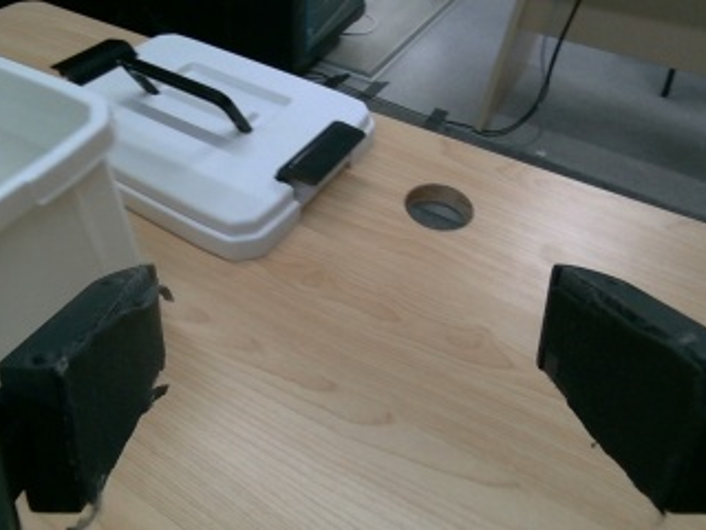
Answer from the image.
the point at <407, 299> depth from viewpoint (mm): 296
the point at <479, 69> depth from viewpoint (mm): 1787
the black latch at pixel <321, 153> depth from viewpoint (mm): 320
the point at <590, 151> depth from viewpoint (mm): 1501
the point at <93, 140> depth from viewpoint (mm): 174
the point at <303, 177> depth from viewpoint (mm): 307
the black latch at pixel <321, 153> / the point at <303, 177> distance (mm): 25
